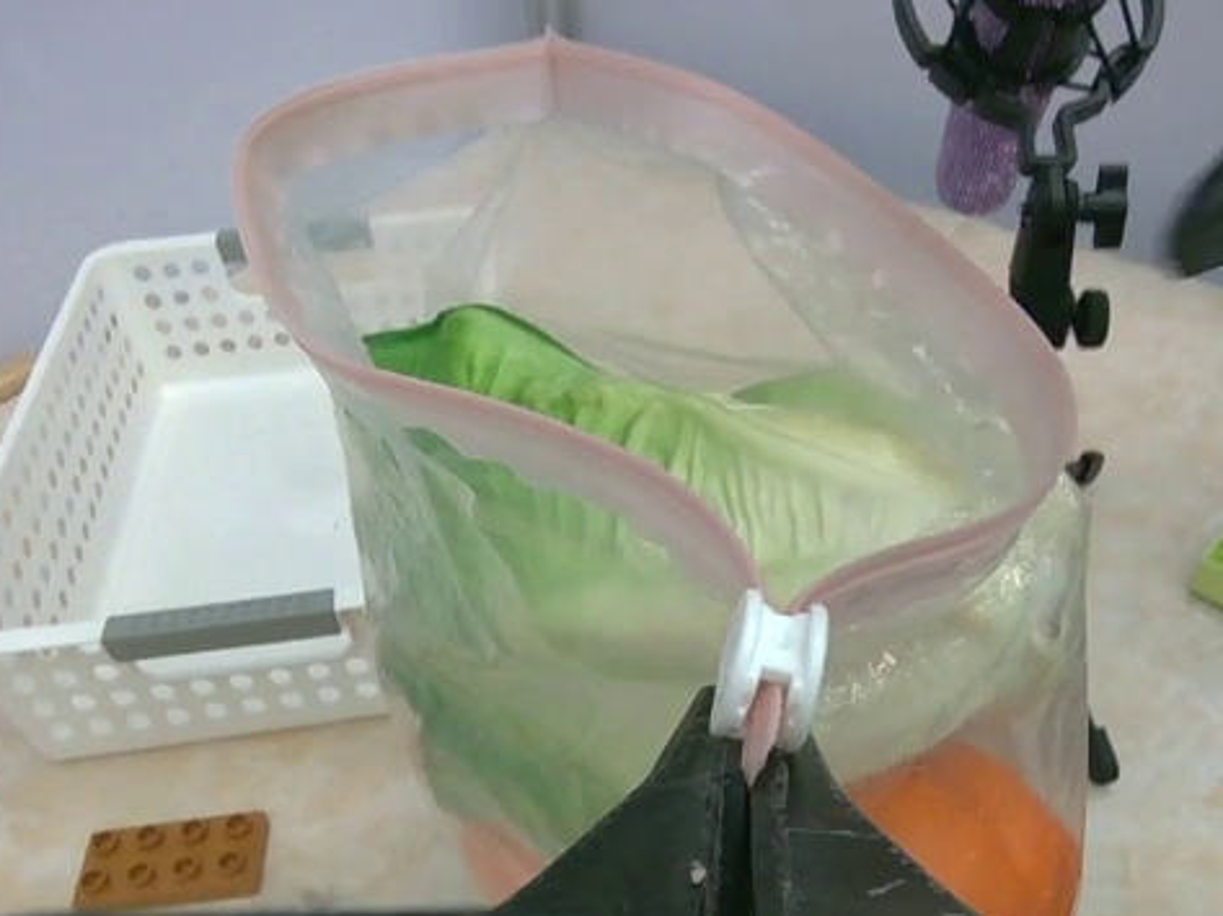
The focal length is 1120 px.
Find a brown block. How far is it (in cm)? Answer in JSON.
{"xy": [171, 855], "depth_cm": 41.1}
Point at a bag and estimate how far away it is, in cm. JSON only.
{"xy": [937, 643], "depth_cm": 16.3}
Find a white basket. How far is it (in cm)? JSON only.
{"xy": [148, 697], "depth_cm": 42.7}
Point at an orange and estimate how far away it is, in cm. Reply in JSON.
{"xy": [960, 842], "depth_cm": 17.7}
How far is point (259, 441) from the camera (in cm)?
59.7
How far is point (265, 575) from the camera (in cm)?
52.5
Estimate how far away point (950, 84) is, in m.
0.392
